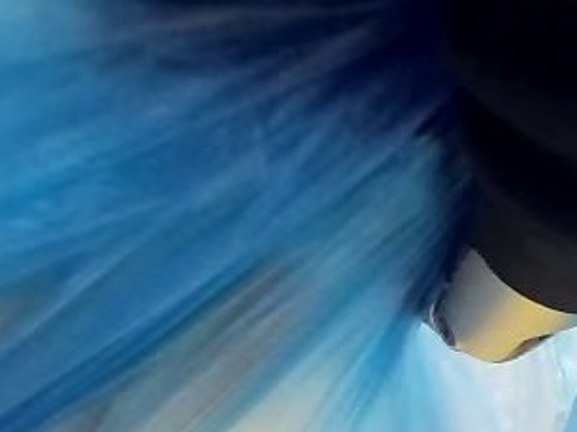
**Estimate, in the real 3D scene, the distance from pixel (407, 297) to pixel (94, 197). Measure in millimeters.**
52 millimeters

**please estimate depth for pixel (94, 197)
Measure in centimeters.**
9.1 centimeters

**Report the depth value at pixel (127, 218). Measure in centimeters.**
9.3 centimeters

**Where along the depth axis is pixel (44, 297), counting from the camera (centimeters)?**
9.6 centimeters

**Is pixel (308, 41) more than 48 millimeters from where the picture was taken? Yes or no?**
yes

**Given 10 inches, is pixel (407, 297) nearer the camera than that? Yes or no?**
yes

